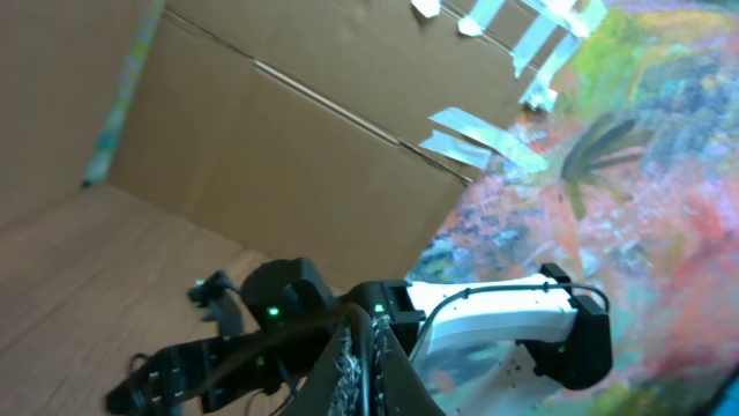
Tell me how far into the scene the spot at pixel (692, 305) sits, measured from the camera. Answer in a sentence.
Seen from the camera, the spot at pixel (692, 305) lies at a depth of 117.6 centimetres.
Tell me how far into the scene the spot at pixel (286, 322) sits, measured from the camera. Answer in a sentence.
Seen from the camera, the spot at pixel (286, 322) lies at a depth of 34.2 centimetres.
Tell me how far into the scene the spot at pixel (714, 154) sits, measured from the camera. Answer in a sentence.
Seen from the camera, the spot at pixel (714, 154) lies at a depth of 99.2 centimetres.
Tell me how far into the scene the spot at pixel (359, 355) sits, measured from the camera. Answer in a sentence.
Seen from the camera, the spot at pixel (359, 355) lies at a depth of 7.7 centimetres.
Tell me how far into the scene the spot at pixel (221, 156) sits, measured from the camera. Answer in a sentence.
Seen from the camera, the spot at pixel (221, 156) lies at a depth of 91.3 centimetres.
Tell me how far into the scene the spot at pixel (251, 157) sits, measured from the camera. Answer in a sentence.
Seen from the camera, the spot at pixel (251, 157) lies at a depth of 91.8 centimetres.
